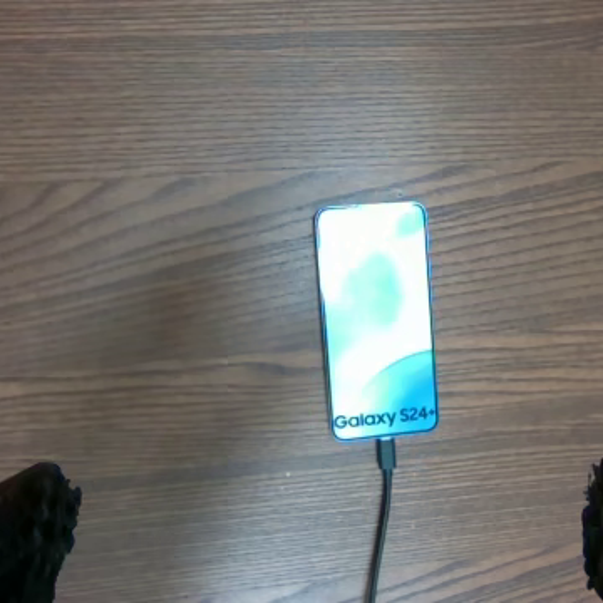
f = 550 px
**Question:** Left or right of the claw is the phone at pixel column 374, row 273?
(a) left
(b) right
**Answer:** b

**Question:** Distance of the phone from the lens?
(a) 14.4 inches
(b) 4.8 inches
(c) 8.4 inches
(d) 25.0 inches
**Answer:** a

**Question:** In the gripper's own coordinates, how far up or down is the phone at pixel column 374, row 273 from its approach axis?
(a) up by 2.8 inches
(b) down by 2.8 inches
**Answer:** b

